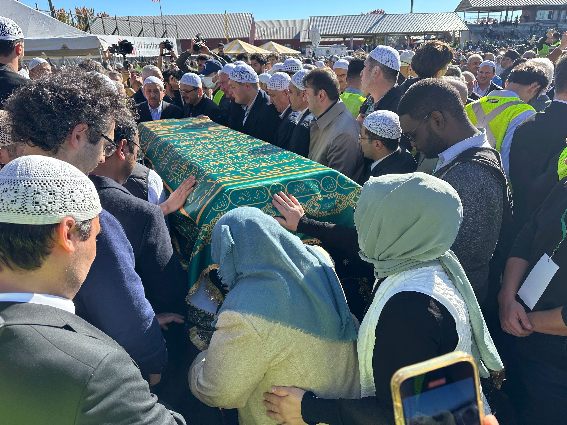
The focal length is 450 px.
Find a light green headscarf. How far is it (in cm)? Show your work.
Location: (419, 240)
Edges: (378, 177), (502, 368)
Span in the image = √((502 − 378)² + (368 − 177)²) = 228 px
True span ≈ 57.0 cm
Depth = focal length × true span / span in the image = 450 × 57.0 / 228 = 112.5 cm
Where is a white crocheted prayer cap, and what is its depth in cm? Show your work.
Location: (384, 124)
Edges: (365, 118), (401, 130)
Span in the image = √((401 − 365)² + (130 − 118)²) = 38 px
True span ≈ 16.6 cm
Depth = focal length × true span / span in the image = 450 × 16.6 / 38 = 196.6 cm
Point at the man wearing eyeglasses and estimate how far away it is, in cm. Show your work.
Location: (113, 247)
Edges: (54, 75), (152, 383)
Span in the image = √((152 − 54)² + (383 − 75)²) = 323 px
True span ≈ 95.3 cm
Depth = focal length × true span / span in the image = 450 × 95.3 / 323 = 132.8 cm
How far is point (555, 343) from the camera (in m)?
1.423
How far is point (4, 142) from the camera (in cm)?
153.7
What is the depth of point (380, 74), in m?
2.643
